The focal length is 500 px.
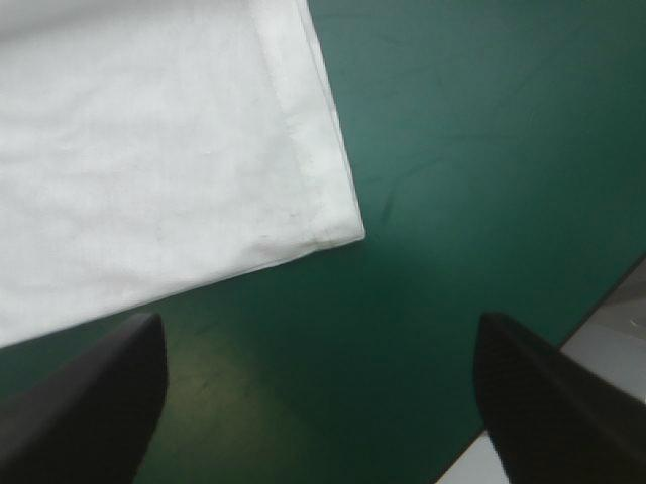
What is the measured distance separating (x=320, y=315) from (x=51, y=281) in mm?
123

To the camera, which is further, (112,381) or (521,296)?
(521,296)

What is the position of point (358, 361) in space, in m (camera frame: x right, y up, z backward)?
(0.019, -0.067, -0.233)

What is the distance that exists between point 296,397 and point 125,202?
12.0 cm

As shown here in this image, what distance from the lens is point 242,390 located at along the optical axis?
23.4cm

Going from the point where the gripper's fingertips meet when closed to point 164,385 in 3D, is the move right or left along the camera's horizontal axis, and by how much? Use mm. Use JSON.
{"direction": "left", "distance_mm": 38}

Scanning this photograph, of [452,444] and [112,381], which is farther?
[452,444]

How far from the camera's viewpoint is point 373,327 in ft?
0.761

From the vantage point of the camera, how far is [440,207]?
22.9 centimetres

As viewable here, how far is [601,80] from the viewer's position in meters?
0.225

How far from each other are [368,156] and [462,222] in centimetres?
5.3

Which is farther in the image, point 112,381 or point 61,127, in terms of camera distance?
point 61,127

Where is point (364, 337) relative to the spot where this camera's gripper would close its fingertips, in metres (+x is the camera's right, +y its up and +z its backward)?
(0.020, -0.024, -0.112)

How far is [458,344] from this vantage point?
0.232 metres

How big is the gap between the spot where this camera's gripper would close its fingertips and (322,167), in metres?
0.120

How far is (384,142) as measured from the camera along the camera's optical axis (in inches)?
8.96

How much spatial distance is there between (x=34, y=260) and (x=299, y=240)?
0.120 meters

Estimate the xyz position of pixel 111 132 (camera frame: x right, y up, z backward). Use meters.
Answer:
(-0.093, 0.038, -0.225)

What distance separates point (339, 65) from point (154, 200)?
0.340 ft

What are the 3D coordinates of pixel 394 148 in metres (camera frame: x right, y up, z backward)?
(0.034, 0.031, -0.228)

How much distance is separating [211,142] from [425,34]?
0.108 metres

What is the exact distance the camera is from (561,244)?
230mm

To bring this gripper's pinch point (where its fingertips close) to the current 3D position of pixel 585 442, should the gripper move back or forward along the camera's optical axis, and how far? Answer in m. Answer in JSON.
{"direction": "back", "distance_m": 0.045}

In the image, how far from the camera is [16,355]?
0.234m

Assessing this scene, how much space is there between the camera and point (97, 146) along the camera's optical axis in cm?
22.6
